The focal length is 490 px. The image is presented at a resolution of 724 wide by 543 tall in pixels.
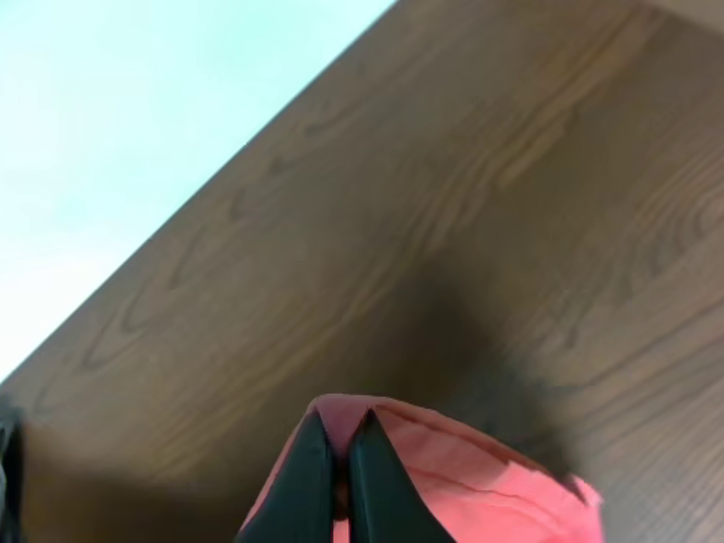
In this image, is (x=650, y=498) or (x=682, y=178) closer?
(x=650, y=498)

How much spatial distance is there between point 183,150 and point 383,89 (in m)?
0.294

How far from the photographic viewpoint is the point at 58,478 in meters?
0.689

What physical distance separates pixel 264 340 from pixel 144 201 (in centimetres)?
28.1

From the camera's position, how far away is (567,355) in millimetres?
488

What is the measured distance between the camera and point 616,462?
445mm

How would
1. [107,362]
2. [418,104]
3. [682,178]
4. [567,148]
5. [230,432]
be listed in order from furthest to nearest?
[107,362]
[418,104]
[230,432]
[567,148]
[682,178]

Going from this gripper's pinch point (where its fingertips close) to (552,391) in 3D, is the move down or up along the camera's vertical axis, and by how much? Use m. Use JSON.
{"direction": "down", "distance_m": 0.082}

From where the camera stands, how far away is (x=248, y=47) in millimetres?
626

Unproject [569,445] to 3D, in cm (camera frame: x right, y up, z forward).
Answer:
(19.2, -16.2, 46.3)

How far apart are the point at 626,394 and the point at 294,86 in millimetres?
574

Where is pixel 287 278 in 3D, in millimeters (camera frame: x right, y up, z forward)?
(-99, -9, 644)

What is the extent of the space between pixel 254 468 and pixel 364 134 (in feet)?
1.478

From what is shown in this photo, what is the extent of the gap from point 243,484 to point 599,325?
43.2cm

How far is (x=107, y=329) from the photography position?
29.25 inches

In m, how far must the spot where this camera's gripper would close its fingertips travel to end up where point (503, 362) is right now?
0.443

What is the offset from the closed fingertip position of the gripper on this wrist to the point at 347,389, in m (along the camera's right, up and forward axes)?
(-0.012, -0.101, 0.469)

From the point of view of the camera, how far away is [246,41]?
62.0 cm

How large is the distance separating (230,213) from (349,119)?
0.221m

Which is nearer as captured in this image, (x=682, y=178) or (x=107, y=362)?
(x=682, y=178)

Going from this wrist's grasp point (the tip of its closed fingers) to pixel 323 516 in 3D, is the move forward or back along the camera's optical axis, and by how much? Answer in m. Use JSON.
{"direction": "back", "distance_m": 0.032}

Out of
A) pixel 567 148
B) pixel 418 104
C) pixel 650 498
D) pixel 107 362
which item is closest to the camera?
pixel 650 498

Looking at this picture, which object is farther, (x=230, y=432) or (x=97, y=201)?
(x=97, y=201)

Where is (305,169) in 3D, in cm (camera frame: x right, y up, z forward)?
(-8.1, 14.4, 69.0)

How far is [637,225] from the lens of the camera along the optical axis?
50.1cm

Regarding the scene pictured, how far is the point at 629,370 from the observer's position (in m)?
0.464

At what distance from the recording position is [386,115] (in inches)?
26.20
